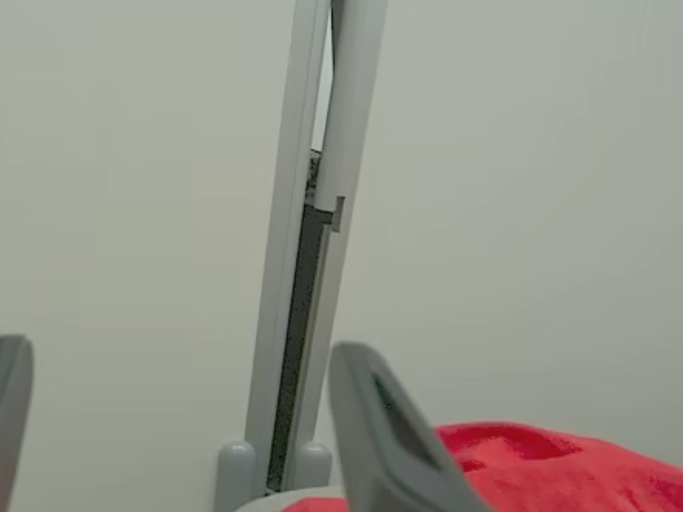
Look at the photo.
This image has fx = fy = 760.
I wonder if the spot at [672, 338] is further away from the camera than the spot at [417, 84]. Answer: yep
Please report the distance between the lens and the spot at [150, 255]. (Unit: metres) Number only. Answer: 0.692
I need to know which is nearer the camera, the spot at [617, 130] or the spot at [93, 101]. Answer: spot at [93, 101]
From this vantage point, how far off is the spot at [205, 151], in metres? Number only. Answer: 0.684
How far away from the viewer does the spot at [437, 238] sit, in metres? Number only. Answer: 0.771
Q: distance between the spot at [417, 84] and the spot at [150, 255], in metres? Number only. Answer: 0.287
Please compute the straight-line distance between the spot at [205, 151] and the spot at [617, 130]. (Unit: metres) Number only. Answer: 0.391
